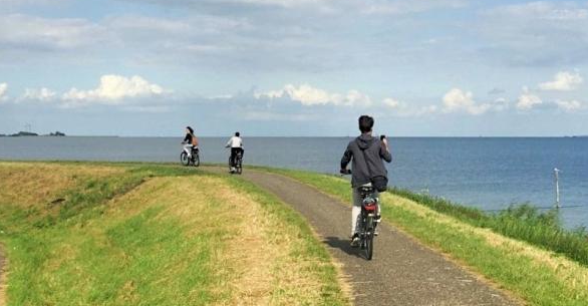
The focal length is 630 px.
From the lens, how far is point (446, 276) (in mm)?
12359

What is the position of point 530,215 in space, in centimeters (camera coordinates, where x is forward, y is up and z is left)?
(3001, -301, -1141)

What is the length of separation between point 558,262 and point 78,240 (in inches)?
862

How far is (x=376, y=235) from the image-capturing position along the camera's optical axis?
618 inches

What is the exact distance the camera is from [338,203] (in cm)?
2503

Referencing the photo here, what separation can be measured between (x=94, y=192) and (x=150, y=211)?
11.0m

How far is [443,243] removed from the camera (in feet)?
52.2

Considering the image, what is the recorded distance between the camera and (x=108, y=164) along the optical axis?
4881 cm

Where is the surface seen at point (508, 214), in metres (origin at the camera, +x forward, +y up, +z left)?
(29.78, -2.93, -10.26)

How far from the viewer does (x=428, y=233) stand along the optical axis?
17560mm

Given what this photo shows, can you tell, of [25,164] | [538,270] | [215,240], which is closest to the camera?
[538,270]

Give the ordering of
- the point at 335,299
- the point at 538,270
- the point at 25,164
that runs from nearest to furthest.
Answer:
the point at 335,299
the point at 538,270
the point at 25,164

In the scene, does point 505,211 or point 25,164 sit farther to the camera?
point 25,164

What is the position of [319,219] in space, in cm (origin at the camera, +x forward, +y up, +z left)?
(2058, -218, -84)

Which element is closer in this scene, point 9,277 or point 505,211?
point 9,277

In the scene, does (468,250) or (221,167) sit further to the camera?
(221,167)

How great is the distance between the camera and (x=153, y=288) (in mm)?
16158

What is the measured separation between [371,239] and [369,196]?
40.0 inches

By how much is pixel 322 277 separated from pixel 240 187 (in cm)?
1684

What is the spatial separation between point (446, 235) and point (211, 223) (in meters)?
8.10

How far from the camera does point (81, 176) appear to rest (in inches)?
1699

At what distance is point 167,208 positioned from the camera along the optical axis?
2763cm

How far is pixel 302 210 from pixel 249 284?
1032cm
